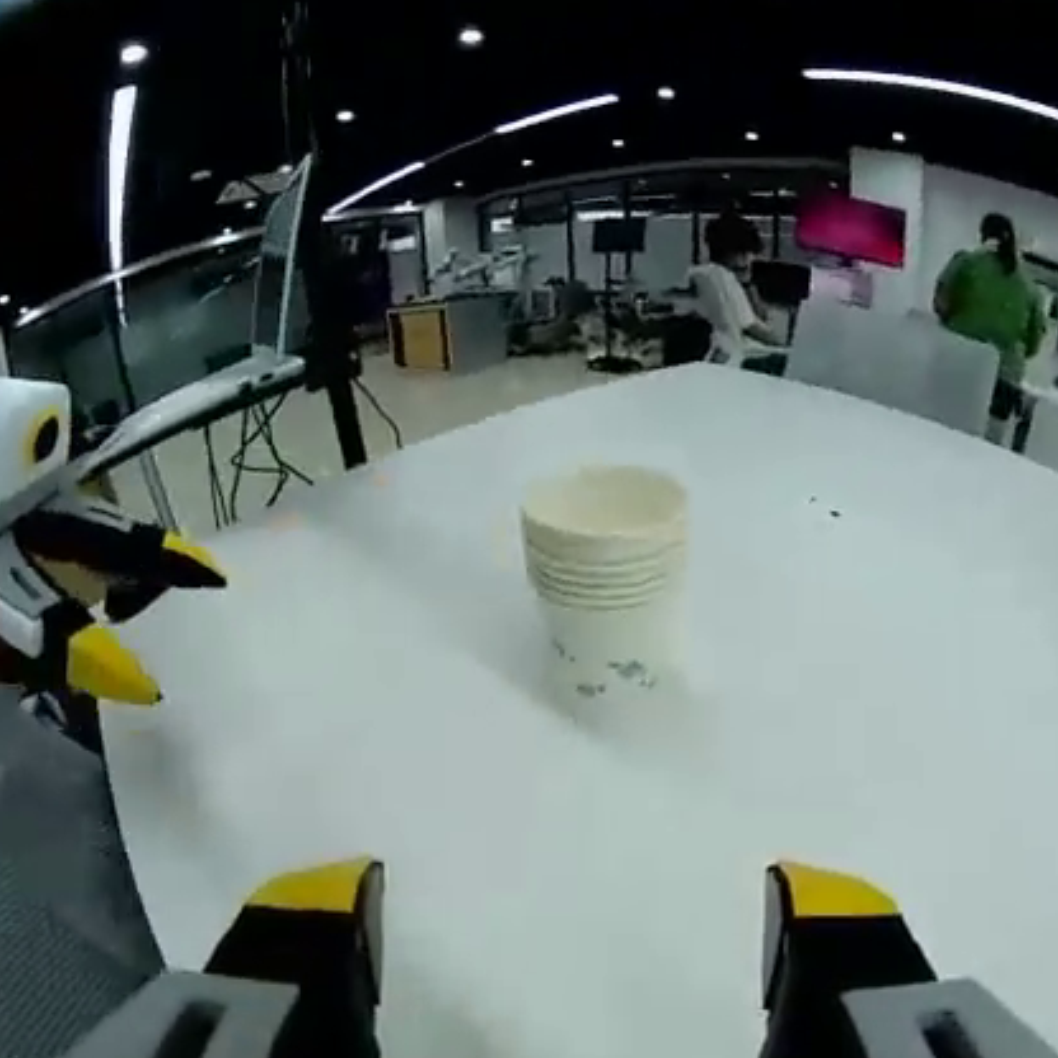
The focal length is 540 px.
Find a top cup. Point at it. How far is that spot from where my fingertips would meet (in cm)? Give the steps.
Where the fingertips would meet: at (613, 829), depth ~ 12.8 cm
Top cup: at (604, 515), depth ~ 21.7 cm
Ahead = object depth - fingertip depth = 21.7 - 12.8 = 8.9 cm
Right of the fingertips ~ 0.3 cm
Down from the fingertips ~ -9.5 cm
Straight-line distance = sqrt(ahead**2 + right**2 + down**2) = sqrt(8.9**2 + 0.3**2 + (-9.5)**2) = 13.0 cm
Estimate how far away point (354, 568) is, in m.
0.420
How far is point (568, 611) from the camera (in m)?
0.231
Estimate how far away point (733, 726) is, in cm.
27.2
